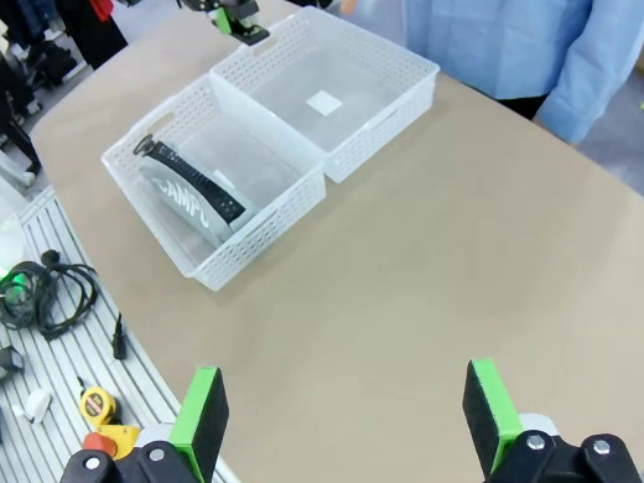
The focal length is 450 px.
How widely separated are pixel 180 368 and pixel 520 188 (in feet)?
1.59

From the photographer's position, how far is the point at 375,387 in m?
0.46

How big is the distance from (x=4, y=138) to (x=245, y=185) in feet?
9.06

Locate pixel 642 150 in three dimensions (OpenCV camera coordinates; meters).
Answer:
(1.361, -0.395, 1.552)

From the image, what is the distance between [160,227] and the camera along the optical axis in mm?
563

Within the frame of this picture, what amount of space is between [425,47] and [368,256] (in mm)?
421

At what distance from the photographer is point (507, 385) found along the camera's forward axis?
1.414 feet

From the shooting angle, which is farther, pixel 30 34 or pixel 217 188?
pixel 30 34

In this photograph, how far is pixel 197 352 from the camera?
1.708 feet

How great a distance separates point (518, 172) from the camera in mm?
552

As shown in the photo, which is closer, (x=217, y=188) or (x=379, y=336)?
(x=379, y=336)

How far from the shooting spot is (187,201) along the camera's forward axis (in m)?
0.53

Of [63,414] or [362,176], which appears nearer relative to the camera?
[362,176]

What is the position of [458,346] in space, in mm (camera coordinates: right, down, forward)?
(148, 113, 464)

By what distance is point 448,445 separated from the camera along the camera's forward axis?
0.41 metres

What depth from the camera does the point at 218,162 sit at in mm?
662

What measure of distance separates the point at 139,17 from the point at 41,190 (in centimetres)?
139.1

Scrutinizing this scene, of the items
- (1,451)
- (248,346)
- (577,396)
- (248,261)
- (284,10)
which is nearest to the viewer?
(577,396)

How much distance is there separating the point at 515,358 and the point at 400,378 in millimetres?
127

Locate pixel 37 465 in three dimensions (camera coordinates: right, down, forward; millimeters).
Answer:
(-507, 391, 613)

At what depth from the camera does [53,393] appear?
67.9 centimetres

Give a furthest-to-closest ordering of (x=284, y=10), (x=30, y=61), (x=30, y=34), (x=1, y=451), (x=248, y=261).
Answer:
(x=30, y=61)
(x=30, y=34)
(x=284, y=10)
(x=1, y=451)
(x=248, y=261)

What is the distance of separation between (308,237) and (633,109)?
1.92 meters
